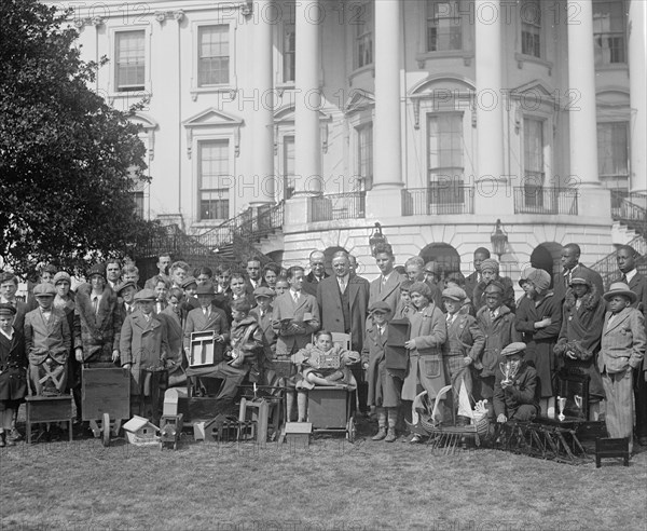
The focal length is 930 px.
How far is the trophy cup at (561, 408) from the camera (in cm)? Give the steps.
Edge pixels: (562, 397), (560, 421)
Physical size: about 28.7 cm
Apparent size = sqrt((562 - 560)^2 + (421 - 397)^2) = 24 px
Distance = focal length * physical size / apparent size = 930 * 28.7 / 24 = 1112.1 cm
